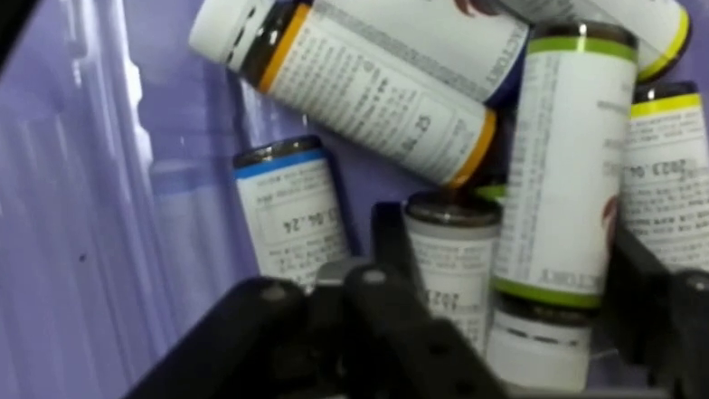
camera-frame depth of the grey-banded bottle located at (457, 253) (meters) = 0.148
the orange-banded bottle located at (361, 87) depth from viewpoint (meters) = 0.152
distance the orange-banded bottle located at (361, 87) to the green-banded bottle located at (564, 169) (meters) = 0.049
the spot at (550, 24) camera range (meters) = 0.143
